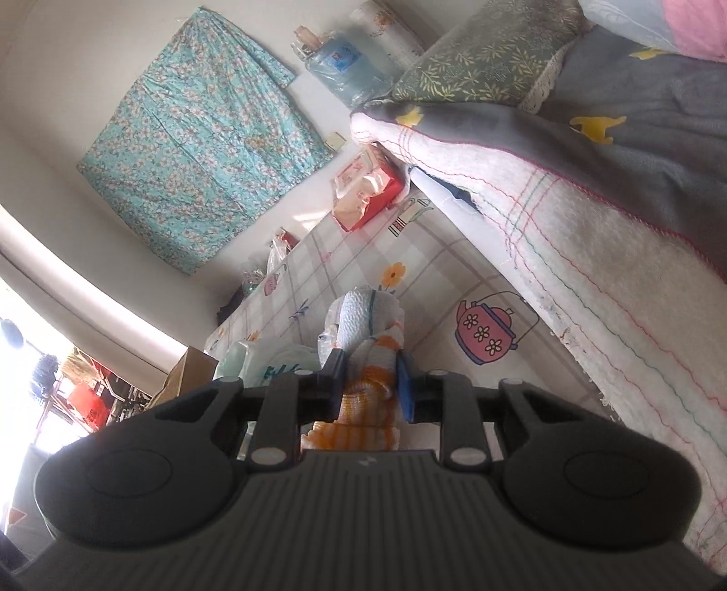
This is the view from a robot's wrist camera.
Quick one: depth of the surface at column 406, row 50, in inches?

58.5 inches

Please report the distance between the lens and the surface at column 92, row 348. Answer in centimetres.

138.4 centimetres

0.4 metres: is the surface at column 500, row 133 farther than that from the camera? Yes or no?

No

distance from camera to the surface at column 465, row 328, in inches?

10.7 inches

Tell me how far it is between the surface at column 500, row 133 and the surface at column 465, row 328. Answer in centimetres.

16.8 centimetres

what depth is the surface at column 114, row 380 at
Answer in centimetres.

159.0 centimetres

